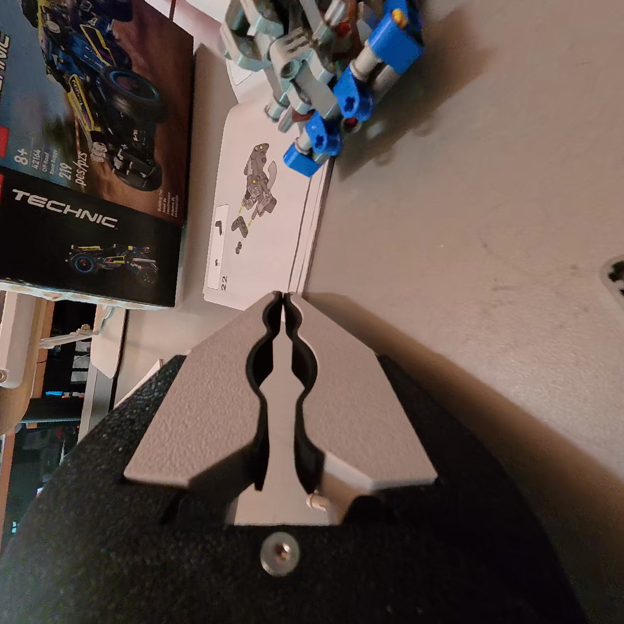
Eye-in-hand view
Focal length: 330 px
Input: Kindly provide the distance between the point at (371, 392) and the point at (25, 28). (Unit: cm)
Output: 31.6
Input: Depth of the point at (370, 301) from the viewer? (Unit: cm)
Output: 12.8
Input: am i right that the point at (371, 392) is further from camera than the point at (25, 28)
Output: No.
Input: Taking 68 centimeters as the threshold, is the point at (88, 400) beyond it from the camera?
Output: No.
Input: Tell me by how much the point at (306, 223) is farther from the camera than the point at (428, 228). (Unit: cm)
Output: 3.9
